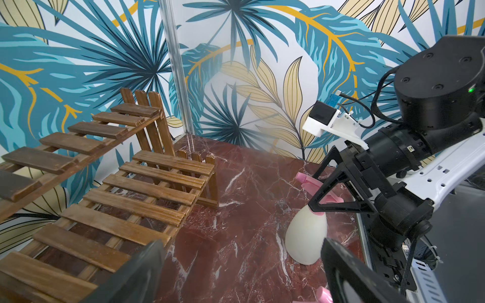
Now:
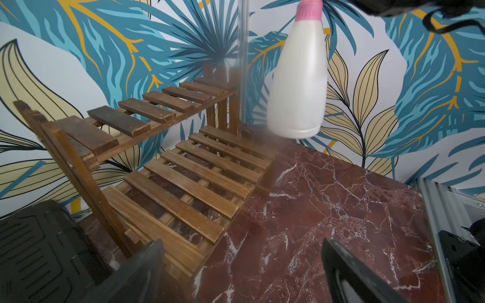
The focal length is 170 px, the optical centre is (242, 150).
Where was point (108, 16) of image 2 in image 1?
out of view
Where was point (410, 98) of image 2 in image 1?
[325, 95]
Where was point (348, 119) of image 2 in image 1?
[283, 119]
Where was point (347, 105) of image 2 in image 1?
[280, 106]
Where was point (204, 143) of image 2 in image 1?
[137, 171]
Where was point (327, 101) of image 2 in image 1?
[264, 105]
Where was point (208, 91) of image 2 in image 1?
[124, 122]
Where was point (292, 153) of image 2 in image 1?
[240, 158]
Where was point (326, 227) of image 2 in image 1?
[271, 225]
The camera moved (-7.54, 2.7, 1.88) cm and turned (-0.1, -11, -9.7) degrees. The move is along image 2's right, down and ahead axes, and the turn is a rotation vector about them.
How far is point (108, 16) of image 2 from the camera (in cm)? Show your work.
Match in image 1: out of view, so can't triangulate
Estimated depth ≈ 35.9 cm
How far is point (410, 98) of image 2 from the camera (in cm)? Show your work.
Match in image 1: (325, 95)
Lens distortion: small
Without the rotation = (325, 95) rotated by (0.1, 11, 9.7) degrees = (380, 107)
Shift in x = 380 - 410 = -30 px
Pixels from centre = 380 - 242 = 138 px
Depth = (focal length · move right - pixels from centre · move ahead) / shift = (170 · (-7.54) - 138 · 1.88) / (-30) = (-1281.8 - 259.44) / (-30) = -1541.24 / (-30) = 51.4 cm
